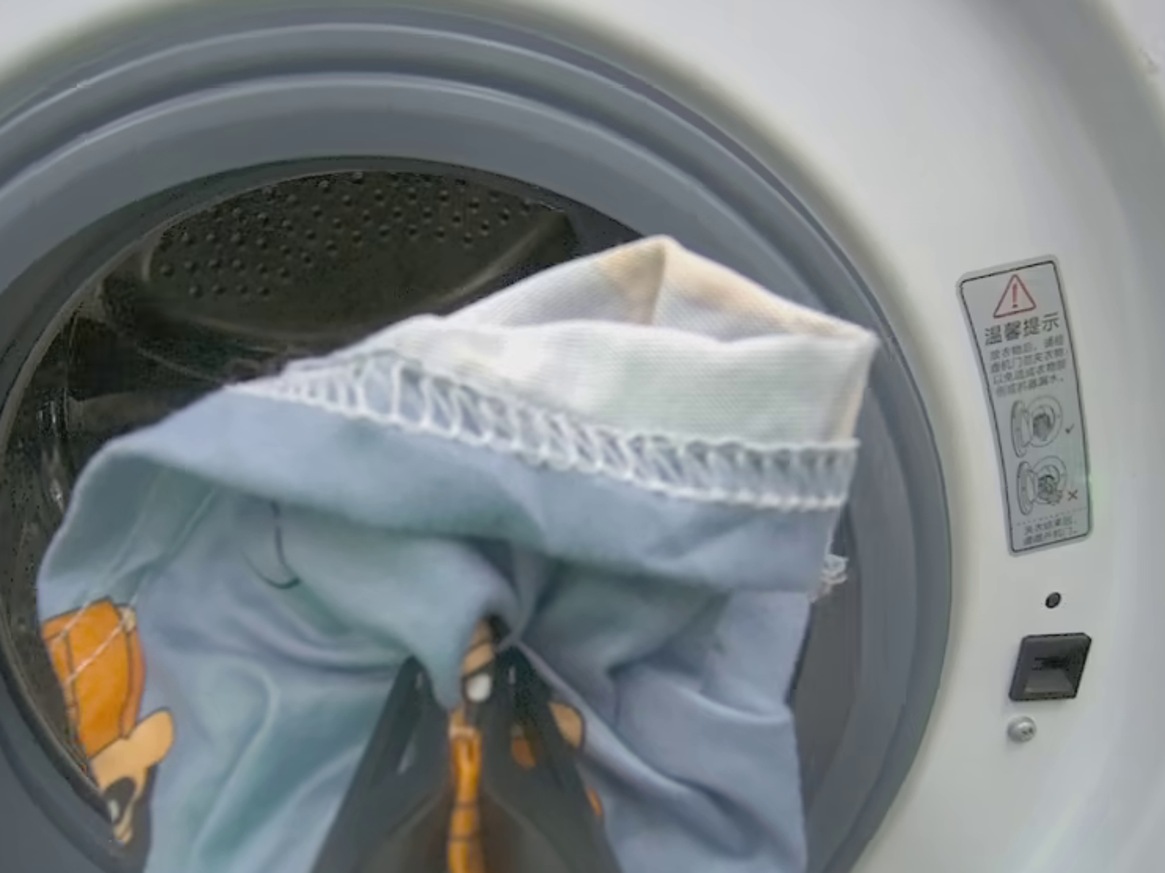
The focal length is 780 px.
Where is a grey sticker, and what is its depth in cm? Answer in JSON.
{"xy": [1015, 305], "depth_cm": 19.4}
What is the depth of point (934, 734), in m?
0.24
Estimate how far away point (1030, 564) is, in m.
0.22
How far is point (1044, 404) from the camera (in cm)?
20.4
